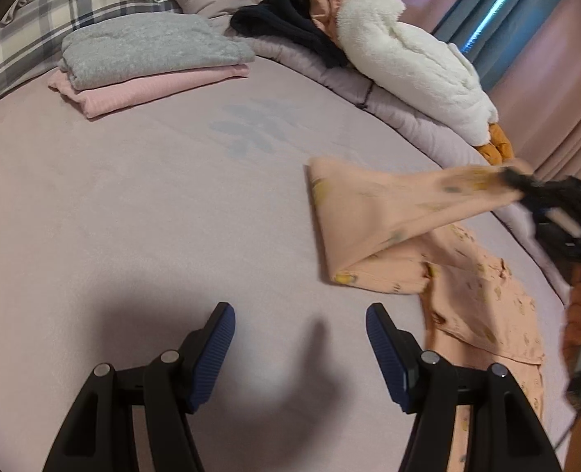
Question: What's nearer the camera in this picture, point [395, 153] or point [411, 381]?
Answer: point [411, 381]

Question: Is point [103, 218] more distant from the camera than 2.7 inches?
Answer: yes

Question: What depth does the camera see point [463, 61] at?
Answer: around 13.7 inches

